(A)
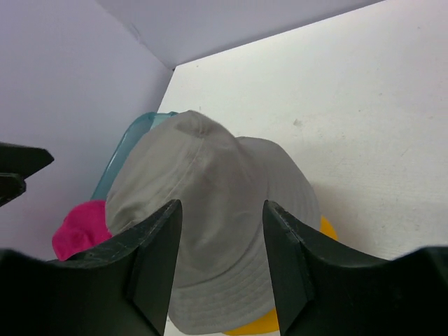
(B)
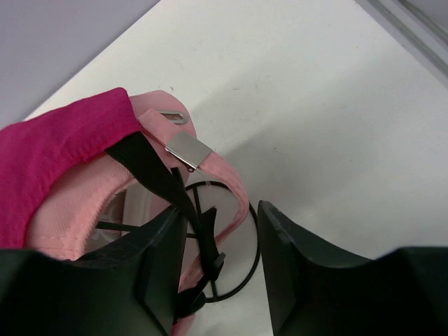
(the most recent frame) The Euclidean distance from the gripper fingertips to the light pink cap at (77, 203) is 2.7 inches.
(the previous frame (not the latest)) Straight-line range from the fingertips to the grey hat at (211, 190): 2.7 inches.
